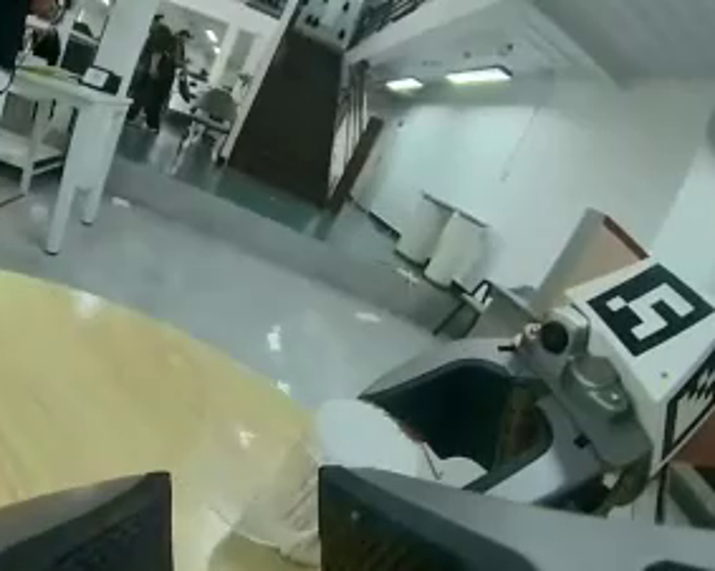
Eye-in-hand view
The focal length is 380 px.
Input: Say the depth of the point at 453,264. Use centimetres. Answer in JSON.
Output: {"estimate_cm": 407.6}
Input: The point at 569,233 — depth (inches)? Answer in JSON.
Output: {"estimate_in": 129.1}
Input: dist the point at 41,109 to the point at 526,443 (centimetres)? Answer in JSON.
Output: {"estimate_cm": 247.0}
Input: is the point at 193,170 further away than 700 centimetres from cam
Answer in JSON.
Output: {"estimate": false}
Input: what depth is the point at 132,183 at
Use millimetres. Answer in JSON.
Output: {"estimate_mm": 2417}
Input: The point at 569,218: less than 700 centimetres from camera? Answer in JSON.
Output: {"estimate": true}
